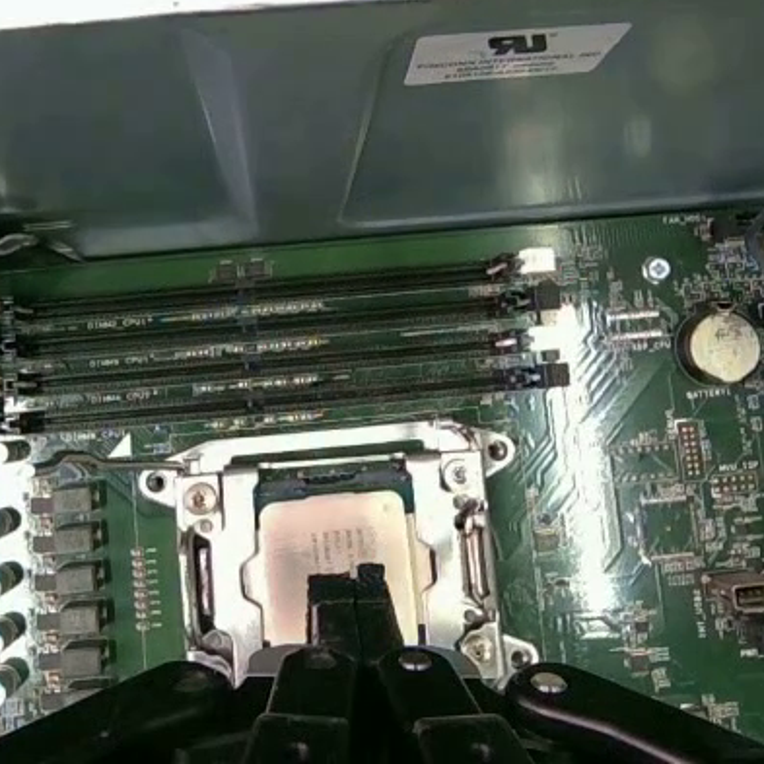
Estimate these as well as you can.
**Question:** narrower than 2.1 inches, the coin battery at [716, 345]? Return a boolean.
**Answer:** true

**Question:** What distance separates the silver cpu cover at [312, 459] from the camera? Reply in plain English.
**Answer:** Roughly 8.2 inches.

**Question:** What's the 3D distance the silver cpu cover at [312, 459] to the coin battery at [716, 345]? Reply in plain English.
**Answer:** Just about 4.6 inches.

